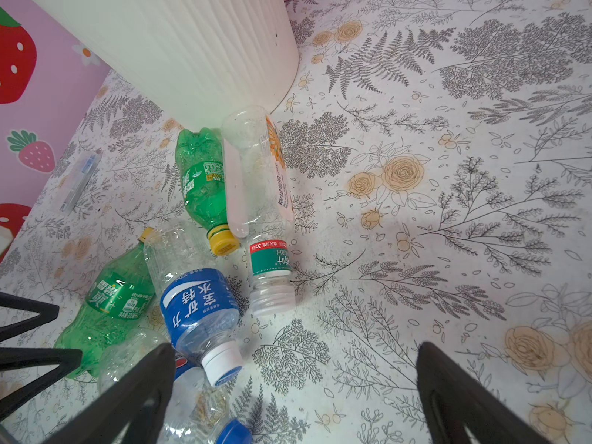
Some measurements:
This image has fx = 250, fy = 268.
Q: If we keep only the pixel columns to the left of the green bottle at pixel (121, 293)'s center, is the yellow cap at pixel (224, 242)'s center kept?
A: no
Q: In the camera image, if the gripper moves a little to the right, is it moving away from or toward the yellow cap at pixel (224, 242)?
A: away from
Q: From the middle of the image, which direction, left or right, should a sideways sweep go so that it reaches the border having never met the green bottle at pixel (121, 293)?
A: right
